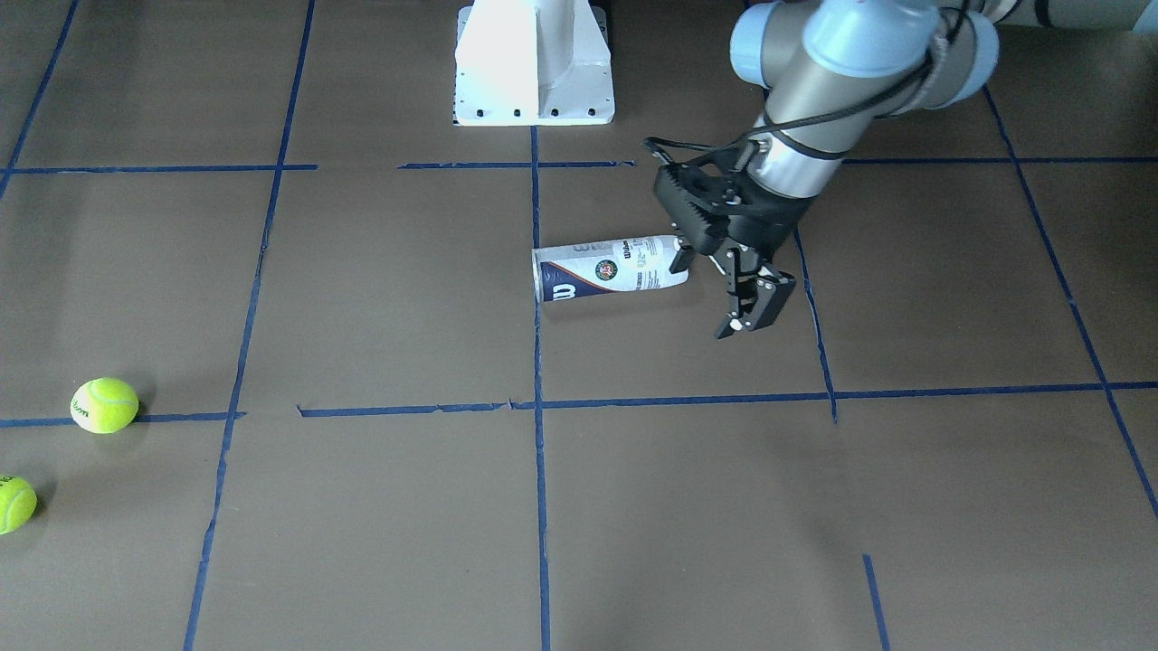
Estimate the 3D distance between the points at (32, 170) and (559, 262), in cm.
81.3
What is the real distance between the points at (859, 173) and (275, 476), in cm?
97.4
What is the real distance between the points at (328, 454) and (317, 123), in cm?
54.7
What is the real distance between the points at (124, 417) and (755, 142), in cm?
79.4
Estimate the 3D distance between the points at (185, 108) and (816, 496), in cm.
112.2
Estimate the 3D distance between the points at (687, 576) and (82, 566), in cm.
71.1
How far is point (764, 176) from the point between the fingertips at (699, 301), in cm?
18.4
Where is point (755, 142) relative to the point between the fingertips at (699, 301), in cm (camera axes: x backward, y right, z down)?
17.5, 1.0, -11.5
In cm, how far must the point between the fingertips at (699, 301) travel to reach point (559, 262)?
25.0
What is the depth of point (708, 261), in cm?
93.6
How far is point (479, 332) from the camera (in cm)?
87.2
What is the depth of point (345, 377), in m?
0.838
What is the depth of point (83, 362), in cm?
82.8
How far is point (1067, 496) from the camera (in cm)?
81.3
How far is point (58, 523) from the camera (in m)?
0.749
